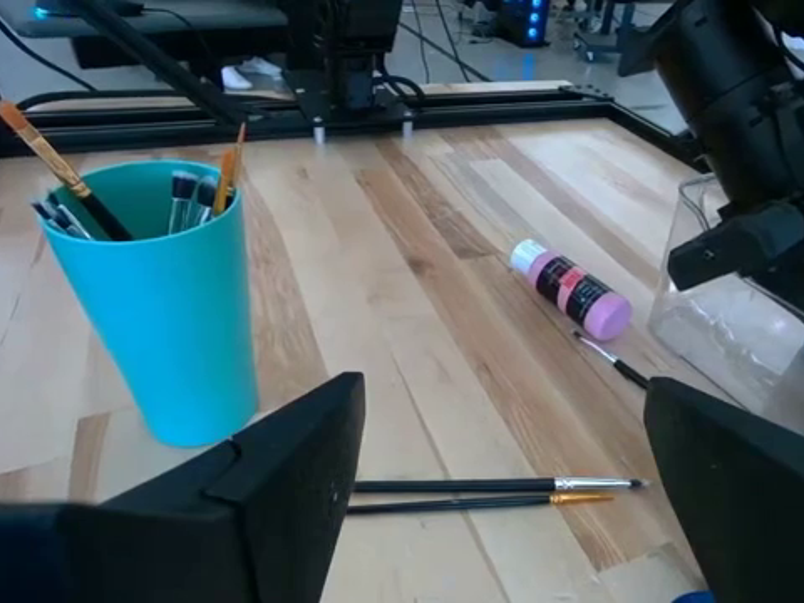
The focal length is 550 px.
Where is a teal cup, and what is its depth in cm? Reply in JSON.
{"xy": [159, 283], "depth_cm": 21.9}
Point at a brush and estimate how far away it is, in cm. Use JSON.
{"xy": [10, 114], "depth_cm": 21.1}
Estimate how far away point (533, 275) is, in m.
0.41
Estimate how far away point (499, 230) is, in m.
0.50
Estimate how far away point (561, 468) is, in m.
0.29
